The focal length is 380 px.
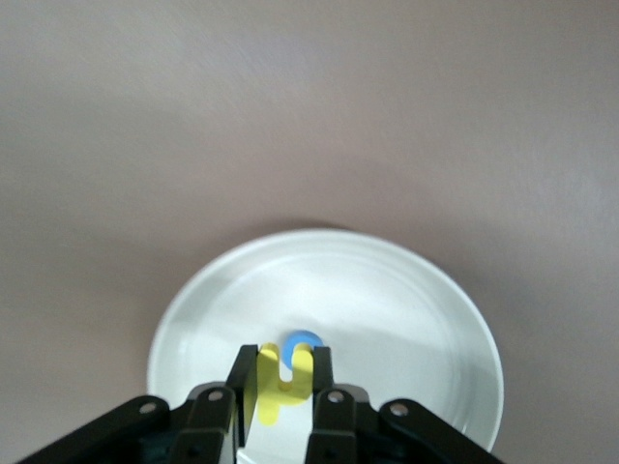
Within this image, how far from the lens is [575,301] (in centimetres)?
21.6

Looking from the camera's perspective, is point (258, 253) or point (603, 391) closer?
point (258, 253)

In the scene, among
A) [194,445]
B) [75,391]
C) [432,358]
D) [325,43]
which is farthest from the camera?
[75,391]

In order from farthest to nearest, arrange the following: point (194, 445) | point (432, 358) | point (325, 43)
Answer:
point (432, 358) > point (325, 43) > point (194, 445)

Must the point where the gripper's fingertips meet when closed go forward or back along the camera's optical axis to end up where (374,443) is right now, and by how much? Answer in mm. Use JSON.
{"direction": "back", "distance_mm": 58}

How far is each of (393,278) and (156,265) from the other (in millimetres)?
142

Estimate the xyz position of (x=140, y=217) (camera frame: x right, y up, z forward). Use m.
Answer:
(-0.102, 0.009, 0.222)

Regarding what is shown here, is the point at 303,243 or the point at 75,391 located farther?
the point at 75,391

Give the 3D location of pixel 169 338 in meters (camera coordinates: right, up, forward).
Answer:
(-0.081, -0.060, 0.211)

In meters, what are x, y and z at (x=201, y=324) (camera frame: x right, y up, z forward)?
(-0.064, -0.053, 0.218)

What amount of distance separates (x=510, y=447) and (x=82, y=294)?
29.0 cm

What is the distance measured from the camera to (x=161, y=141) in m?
0.21

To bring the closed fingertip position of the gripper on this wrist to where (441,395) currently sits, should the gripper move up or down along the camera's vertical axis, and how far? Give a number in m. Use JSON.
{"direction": "down", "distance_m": 0.037}

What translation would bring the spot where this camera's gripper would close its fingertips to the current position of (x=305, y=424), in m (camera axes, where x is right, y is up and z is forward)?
(0.006, -0.062, 0.073)

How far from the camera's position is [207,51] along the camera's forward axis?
0.658ft

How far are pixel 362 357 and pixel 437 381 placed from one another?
4.7cm

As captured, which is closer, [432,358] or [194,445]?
[194,445]

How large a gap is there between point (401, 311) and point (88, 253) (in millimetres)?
193

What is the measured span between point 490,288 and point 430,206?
61mm

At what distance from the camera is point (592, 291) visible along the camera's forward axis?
214 millimetres

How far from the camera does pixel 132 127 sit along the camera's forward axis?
211 millimetres

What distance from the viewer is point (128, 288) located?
23.2 centimetres

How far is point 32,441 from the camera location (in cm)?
26.0

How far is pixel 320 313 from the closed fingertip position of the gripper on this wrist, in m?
0.06

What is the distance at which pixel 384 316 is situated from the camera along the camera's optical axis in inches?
8.59

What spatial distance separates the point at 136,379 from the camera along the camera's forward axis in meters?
0.24

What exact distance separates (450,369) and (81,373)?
0.24 meters
